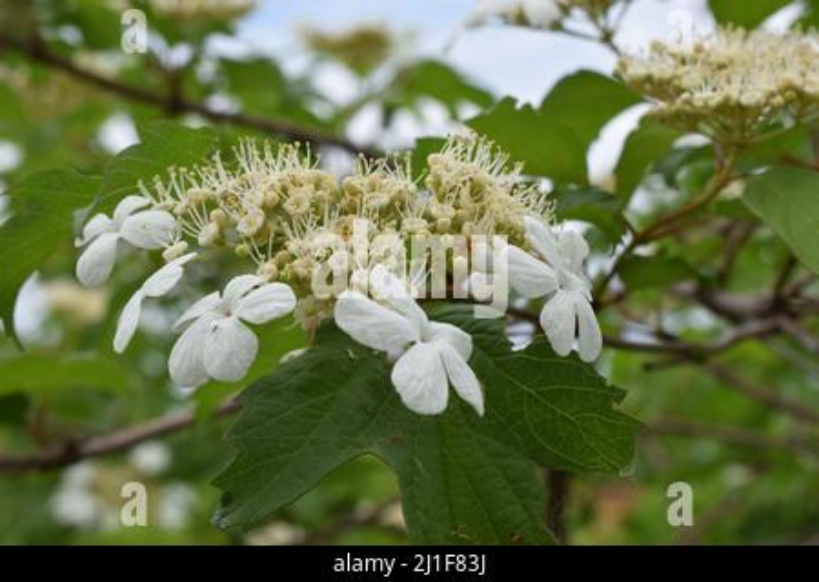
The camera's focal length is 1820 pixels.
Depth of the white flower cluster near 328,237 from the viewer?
about 11.0in
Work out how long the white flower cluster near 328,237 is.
about 3.1in
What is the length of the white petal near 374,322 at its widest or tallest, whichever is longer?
about 0.5in
